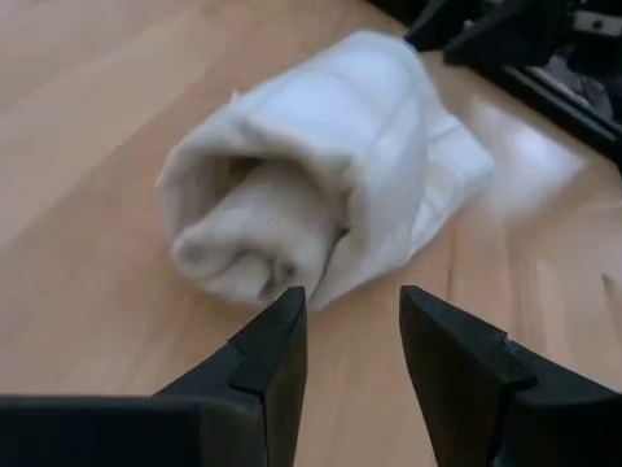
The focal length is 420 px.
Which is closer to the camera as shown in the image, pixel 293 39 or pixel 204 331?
pixel 204 331

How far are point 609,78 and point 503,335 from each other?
0.274 m

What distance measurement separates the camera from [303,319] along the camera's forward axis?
9.0cm

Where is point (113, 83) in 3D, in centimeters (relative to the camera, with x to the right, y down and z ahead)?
(-11.1, -8.4, 23.4)

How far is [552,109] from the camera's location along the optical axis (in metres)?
0.539

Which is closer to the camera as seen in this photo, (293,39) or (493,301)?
(493,301)

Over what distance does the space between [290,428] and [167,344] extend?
95 mm

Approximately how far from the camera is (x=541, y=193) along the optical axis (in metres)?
0.399

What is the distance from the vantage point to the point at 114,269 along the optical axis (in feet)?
0.555

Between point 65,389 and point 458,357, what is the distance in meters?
0.128

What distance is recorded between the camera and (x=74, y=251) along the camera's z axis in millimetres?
166

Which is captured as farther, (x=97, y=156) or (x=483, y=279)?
(x=483, y=279)

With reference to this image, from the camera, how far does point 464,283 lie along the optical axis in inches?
10.35

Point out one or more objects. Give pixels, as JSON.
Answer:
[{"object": "towel", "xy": [309, 170]}]

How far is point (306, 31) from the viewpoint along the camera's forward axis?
1.272 feet

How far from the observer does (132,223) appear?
18.5 centimetres

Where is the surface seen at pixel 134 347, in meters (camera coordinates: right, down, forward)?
(-0.065, 0.042, 0.154)

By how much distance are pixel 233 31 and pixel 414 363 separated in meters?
0.311
